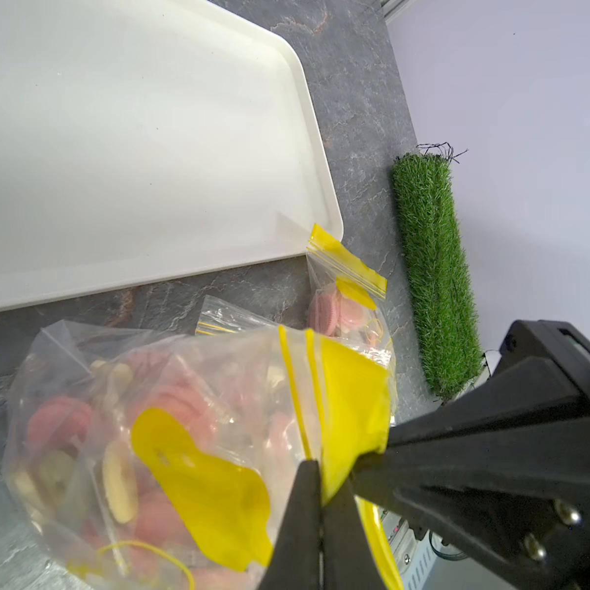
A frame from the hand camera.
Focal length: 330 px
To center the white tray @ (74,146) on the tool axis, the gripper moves 156 mm left and 69 mm up.
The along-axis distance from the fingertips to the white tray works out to 172 mm.
